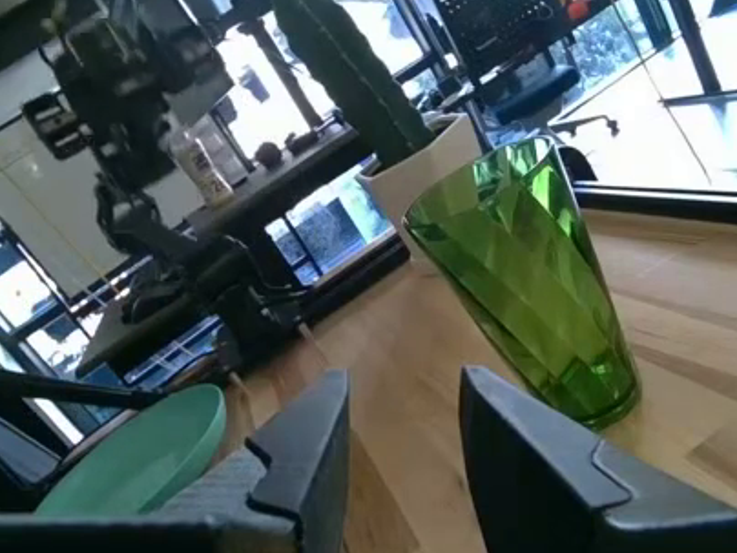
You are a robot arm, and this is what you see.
### How far away from the viewer does the spot at (75, 117) sit? [inches] Return JSON.
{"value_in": 20}

### Can you tell if the spot at (51, 227) is closer to the camera than the spot at (560, 323)? Return JSON.
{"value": false}

### Which is the more faraway one, the spot at (498, 296) or the spot at (294, 41)? Return JSON.
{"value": "spot at (294, 41)"}

### I'd like the distance from the camera to the spot at (427, 435). [inches] Return JSON.
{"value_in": 17}

### Is the spot at (602, 508) less than 4 in away from where the picture was taken? Return JSON.
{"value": true}

### Roughly how far is the spot at (51, 227) from the spot at (498, 296) in the actual scene? [inches] Return JSON.
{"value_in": 122}

### Distance of the spot at (294, 41) relative to the spot at (427, 435)? [inches] Return JSON.
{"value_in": 17}

